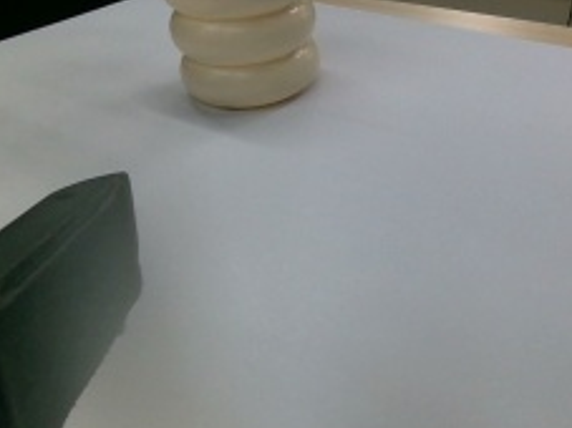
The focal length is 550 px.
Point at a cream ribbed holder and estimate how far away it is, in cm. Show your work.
Location: (240, 23)
Endpoints: (170, 29), (313, 17)
Size in pixels = sqrt((313 - 170)**2 + (29 - 17)**2) = 144 px
Actual size ~ 9.6 cm
Depth = focal length * actual size / size in pixels = 550 * 9.6 / 144 = 36.7 cm
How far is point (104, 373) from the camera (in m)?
0.206
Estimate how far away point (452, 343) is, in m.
0.207
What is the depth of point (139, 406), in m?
0.193
